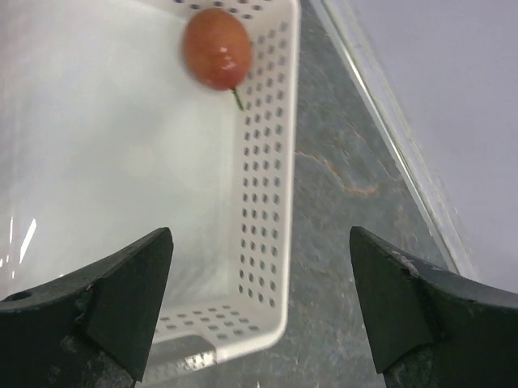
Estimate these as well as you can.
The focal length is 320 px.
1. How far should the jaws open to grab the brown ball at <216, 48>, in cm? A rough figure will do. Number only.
6
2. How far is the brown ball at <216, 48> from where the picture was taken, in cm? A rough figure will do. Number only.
25
